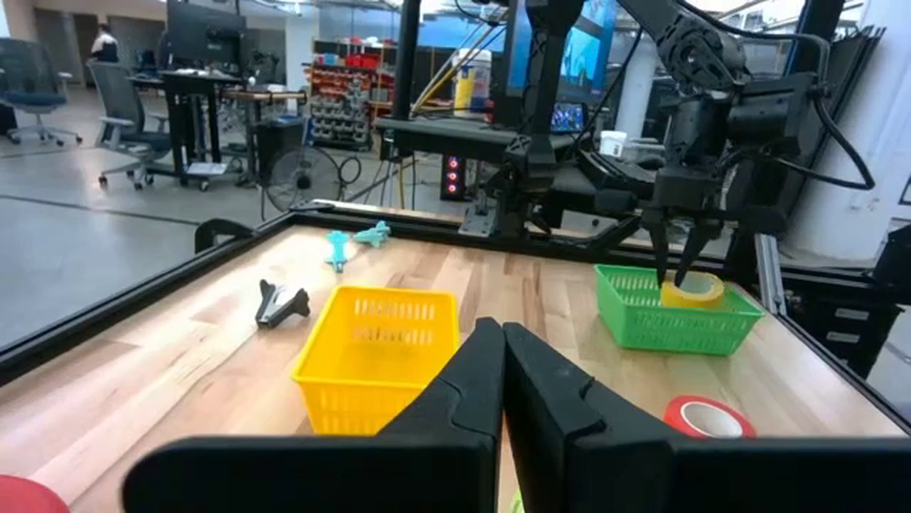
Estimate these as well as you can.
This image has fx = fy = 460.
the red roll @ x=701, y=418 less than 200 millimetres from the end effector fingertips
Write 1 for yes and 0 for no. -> 0
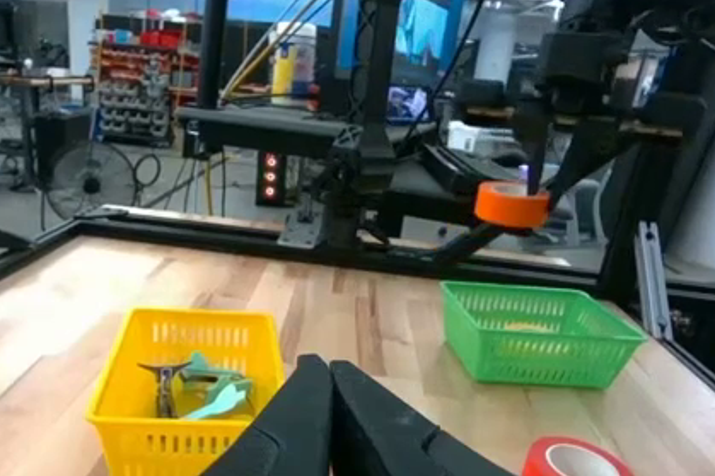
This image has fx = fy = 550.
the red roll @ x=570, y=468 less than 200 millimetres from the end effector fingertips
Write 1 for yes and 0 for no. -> 0
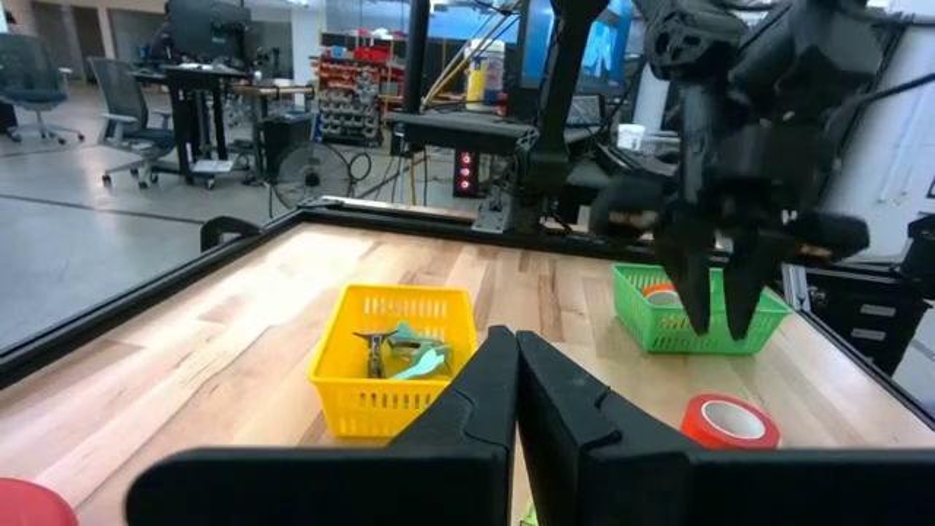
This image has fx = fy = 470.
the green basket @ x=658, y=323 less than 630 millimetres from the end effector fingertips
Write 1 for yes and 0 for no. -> 1
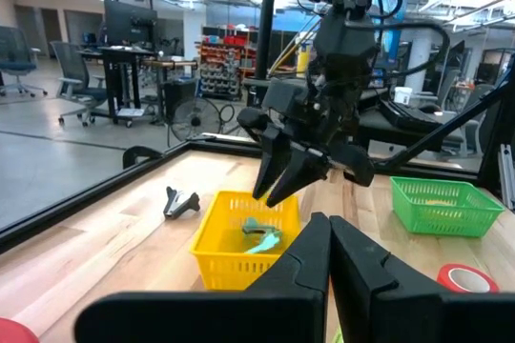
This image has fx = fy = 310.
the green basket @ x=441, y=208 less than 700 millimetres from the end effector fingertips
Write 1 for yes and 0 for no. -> 1
